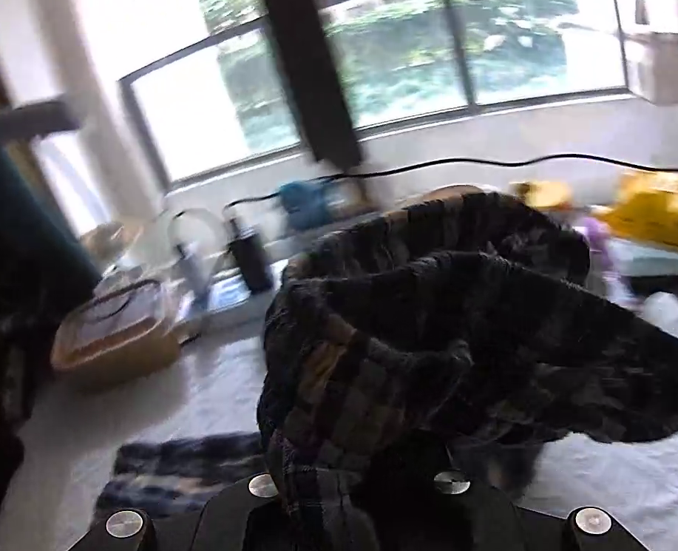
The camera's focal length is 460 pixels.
<question>How far off is the point at (645, 110) from whoever took this picture?</question>
<answer>Approximately 60 in.</answer>
<question>Tell which is farther away: the point at (509, 83) or the point at (321, 481).</question>
<answer>The point at (509, 83) is further away.</answer>
<question>depth check: the point at (54, 215) vs the point at (78, 39), which is farther</question>
<answer>The more distant is the point at (78, 39).</answer>
<question>What's the camera's distance to the point at (36, 518)?</question>
<answer>It's about 13 in away.</answer>
<question>Estimate how far from the lens the point at (157, 383) is.</question>
<answer>It's roughly 18 in from the lens.</answer>
